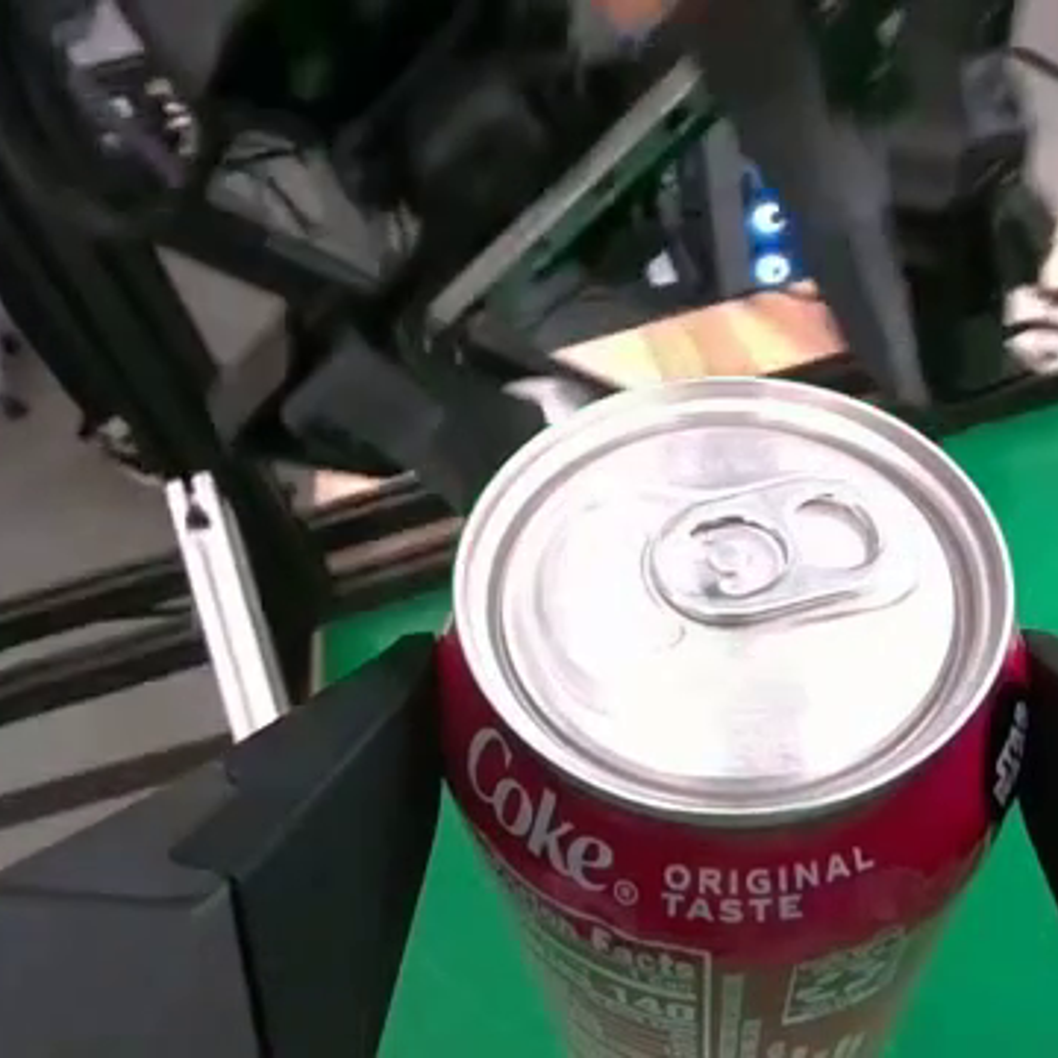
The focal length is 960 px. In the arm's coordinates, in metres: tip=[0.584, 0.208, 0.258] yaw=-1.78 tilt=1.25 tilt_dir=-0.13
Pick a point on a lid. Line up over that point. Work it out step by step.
Lid: at (727, 592)
Going straight down, the gripper lands at: (746, 682)
Offset right in the image ≈ 0.001 m
Offset up in the image ≈ -0.007 m (measured in the arm's xy plane; from this camera angle, the point appears above the landing spot)
Image right, in the arm's axes = (cos(yaw), sin(yaw)) = (cos(-1.78), sin(-1.78)) = (-0.208, -0.978)
Image up, in the arm's axes = (-sin(yaw), cos(yaw)) = (0.978, -0.208)
Move = offset right · image right + offset up · image up = 0.001 · (-0.208, -0.978) + (-0.007) · (0.978, -0.208) = (-0.007, 0.000) m
Goal = tip + move = (0.584, 0.208) + (-0.007, 0.000) = (0.577, 0.208) m
Length of the move = √((-0.007)² + 0.000²) = 0.007 m
Lined up before moving (within 0.02 m)? 0.007 < 0.02, so yes
